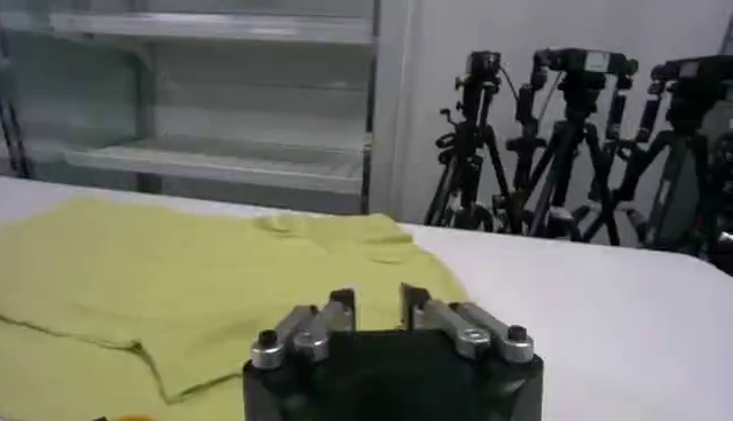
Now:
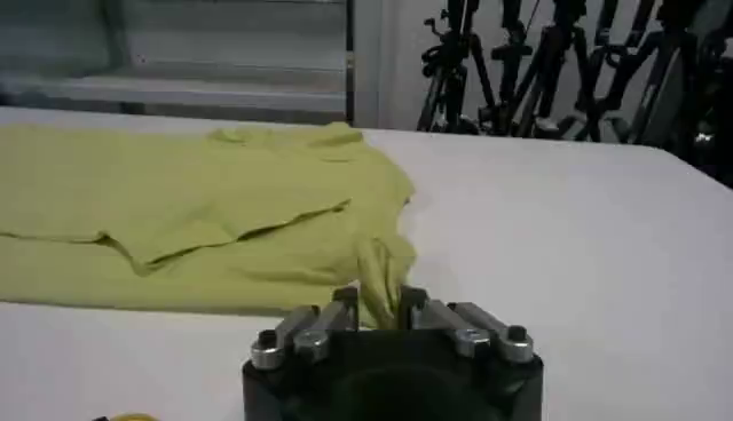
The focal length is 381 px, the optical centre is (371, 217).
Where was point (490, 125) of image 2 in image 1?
[505, 212]
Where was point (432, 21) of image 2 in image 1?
[447, 111]
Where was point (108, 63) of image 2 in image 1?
[134, 135]
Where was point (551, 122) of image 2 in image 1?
[566, 211]
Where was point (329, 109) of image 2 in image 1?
[345, 190]
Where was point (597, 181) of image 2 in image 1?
[641, 296]
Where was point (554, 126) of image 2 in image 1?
[569, 215]
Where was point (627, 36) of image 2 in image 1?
[636, 132]
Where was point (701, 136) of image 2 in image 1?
[725, 235]
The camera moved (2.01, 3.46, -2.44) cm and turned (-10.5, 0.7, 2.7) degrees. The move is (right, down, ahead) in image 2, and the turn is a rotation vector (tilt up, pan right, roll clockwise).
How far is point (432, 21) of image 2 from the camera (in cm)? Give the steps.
Same point in image 1: (447, 111)
Lens distortion: small
Without the rotation = (447, 111) rotated by (10.5, -0.7, -2.7) degrees = (440, 27)
Parallax in x = 440 - 432 = 8 px, too small to triangulate
Estimated depth ≈ 107.6 cm
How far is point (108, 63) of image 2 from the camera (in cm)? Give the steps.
Same point in image 1: (134, 135)
Lens distortion: small
Without the rotation = (134, 135) rotated by (10.5, -0.7, -2.7) degrees = (108, 70)
Parallax in y = 70 - 63 = 7 px, too small to triangulate
Estimated depth ≈ 129.5 cm
